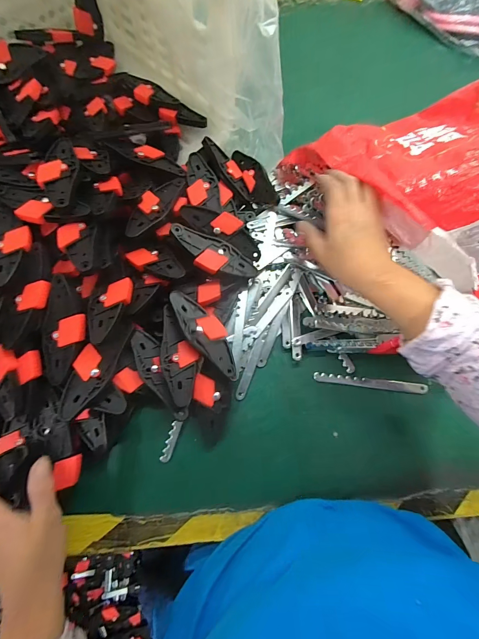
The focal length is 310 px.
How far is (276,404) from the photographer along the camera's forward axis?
413 mm

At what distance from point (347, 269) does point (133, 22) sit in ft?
1.65

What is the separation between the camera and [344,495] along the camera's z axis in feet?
1.27

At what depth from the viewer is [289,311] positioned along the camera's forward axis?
1.442ft

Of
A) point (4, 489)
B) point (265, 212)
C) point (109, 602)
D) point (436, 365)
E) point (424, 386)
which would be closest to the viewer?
point (436, 365)

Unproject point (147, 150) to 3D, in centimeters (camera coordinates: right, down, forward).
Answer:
(-13.6, -24.9, 43.4)

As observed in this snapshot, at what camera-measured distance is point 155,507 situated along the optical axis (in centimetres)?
37.2

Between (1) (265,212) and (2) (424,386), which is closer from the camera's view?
(2) (424,386)

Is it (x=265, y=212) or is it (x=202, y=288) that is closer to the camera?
(x=202, y=288)

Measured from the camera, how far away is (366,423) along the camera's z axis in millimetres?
407

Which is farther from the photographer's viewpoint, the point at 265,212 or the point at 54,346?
the point at 265,212

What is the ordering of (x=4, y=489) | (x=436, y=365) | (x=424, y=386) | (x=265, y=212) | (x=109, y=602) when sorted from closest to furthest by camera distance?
(x=436, y=365), (x=4, y=489), (x=424, y=386), (x=265, y=212), (x=109, y=602)

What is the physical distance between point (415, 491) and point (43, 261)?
0.53 metres

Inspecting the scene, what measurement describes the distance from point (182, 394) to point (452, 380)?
0.951ft

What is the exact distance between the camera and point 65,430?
0.36 metres

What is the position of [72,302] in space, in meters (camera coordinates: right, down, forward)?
(-0.195, -0.021, 0.351)

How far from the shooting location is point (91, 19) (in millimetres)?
472

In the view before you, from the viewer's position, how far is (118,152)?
0.42m

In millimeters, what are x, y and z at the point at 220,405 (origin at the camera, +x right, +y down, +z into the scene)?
(-25, 108, 396)

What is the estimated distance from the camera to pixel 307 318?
16.97 inches

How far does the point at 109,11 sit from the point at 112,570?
1204 millimetres

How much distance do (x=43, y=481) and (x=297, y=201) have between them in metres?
0.47

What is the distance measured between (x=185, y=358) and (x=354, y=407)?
0.754 feet
